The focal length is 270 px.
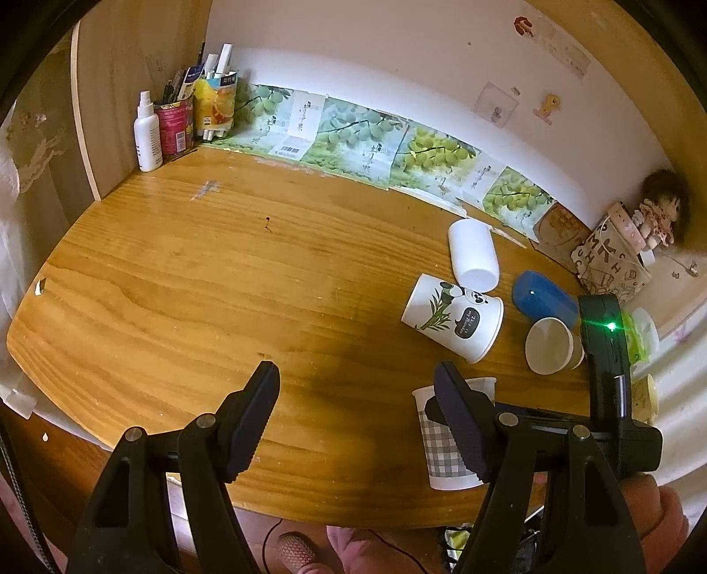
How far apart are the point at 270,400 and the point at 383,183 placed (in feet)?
1.30

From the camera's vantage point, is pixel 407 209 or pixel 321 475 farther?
pixel 407 209

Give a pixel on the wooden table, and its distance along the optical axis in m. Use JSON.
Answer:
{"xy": [199, 274], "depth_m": 0.237}

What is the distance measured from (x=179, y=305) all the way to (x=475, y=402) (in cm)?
24.3

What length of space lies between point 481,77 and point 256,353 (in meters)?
0.51

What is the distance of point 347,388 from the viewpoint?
21.9 cm

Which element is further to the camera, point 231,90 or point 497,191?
point 497,191

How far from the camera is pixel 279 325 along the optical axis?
234 millimetres

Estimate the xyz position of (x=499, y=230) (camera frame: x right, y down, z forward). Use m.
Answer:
(0.281, -0.125, 0.460)

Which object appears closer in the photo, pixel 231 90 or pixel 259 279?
pixel 259 279

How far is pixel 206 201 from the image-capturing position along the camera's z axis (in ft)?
0.97

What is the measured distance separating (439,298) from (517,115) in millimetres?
405

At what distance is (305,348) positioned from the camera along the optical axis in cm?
22.9

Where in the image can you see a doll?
[655, 221]

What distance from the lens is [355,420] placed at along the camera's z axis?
20.4 centimetres

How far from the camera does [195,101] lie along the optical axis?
0.983 feet

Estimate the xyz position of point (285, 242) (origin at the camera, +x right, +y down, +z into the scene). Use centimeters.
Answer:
(-7.6, -5.8, 29.0)

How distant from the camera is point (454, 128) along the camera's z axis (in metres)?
0.39

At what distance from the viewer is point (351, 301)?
0.885ft
